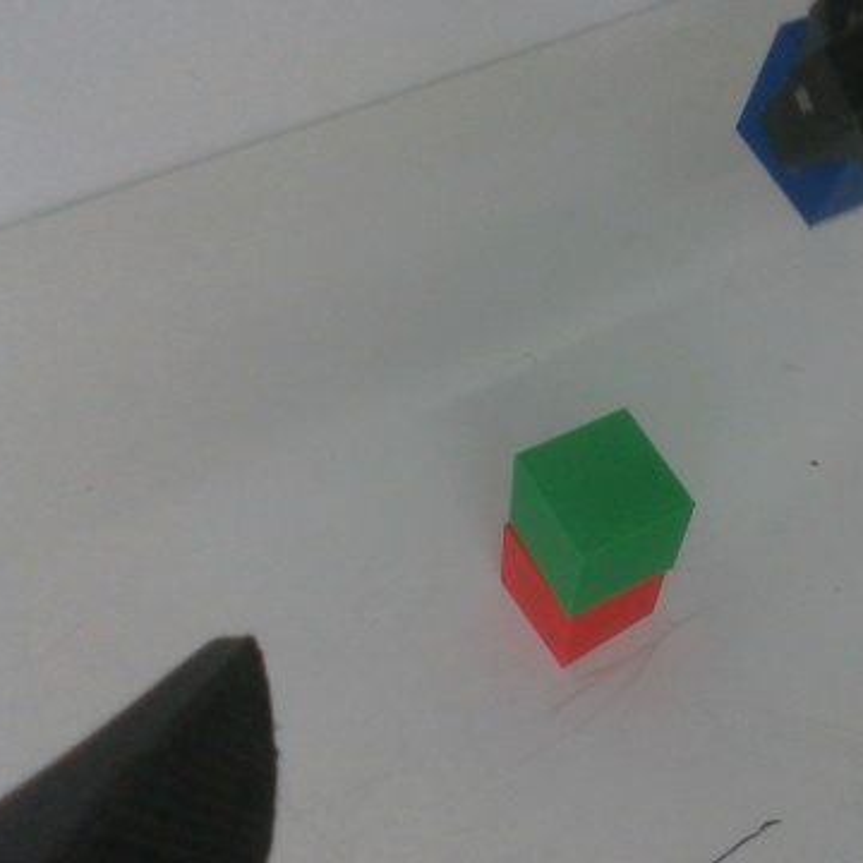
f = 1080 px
In camera coordinates, the green cube has a depth of 15.4 in.
